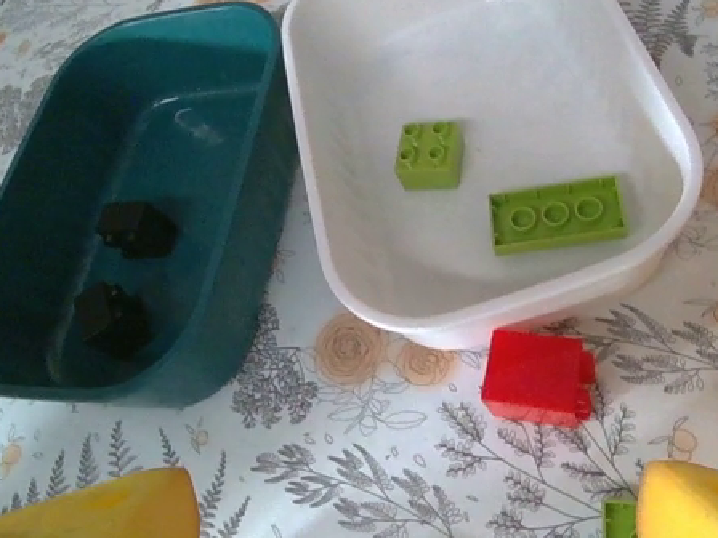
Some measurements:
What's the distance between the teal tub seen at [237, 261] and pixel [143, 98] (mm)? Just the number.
201
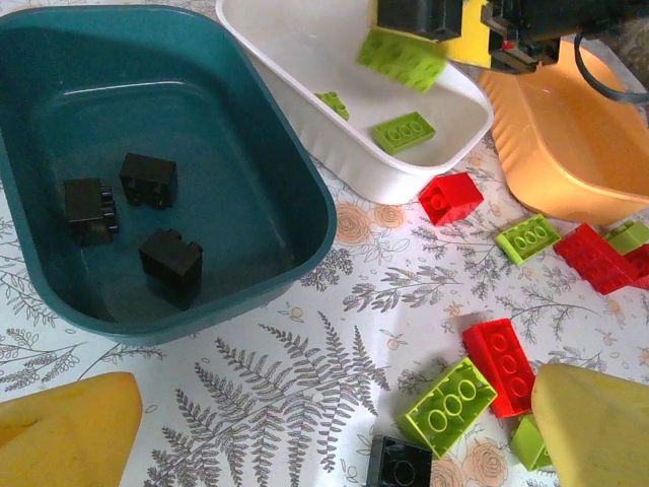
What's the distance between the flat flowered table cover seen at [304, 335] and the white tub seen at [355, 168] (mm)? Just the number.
136
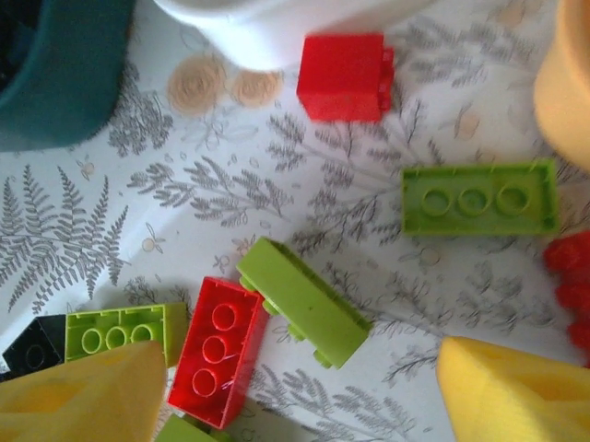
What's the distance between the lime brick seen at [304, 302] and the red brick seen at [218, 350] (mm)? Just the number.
53
